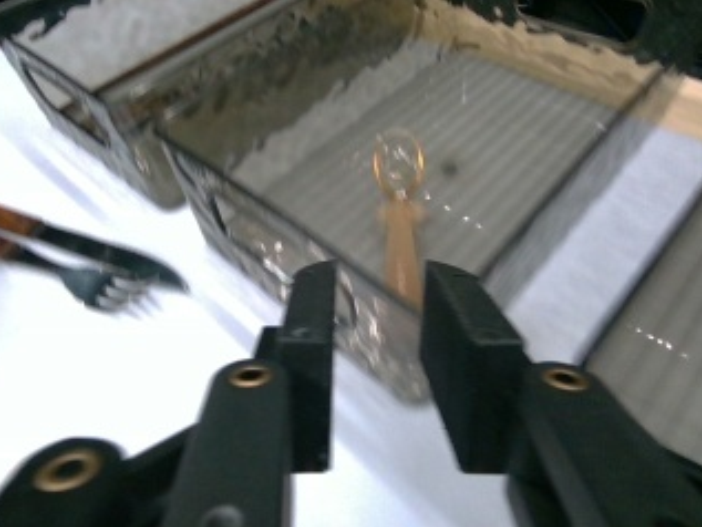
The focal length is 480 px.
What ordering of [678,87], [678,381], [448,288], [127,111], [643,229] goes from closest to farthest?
[448,288], [678,381], [127,111], [643,229], [678,87]

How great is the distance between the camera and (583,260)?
243 mm

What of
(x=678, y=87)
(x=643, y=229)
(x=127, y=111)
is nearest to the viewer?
(x=127, y=111)

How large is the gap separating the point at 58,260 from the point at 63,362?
2.62 inches

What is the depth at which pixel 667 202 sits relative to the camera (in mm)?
263

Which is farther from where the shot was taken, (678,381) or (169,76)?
(169,76)

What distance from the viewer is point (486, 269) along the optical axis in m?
0.15

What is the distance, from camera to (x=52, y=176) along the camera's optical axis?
30.6 centimetres

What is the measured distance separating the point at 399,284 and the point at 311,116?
141 millimetres

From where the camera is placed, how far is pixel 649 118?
257 mm

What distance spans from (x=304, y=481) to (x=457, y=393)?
5.06 inches

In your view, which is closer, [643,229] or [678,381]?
[678,381]

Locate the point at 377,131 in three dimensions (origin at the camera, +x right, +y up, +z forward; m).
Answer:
(0.017, 0.085, 0.311)

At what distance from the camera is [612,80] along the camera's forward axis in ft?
1.02

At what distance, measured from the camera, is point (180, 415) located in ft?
0.68

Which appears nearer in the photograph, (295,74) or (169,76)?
(169,76)

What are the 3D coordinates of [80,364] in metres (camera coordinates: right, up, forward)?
(-0.129, -0.048, 0.223)

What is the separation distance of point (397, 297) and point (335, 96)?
0.22m

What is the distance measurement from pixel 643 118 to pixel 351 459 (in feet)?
0.69

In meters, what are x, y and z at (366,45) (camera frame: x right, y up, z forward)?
(0.010, 0.147, 0.324)

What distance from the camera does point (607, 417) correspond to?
62 millimetres

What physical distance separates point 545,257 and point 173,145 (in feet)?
0.59

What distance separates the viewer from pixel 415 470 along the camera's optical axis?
7.39 inches
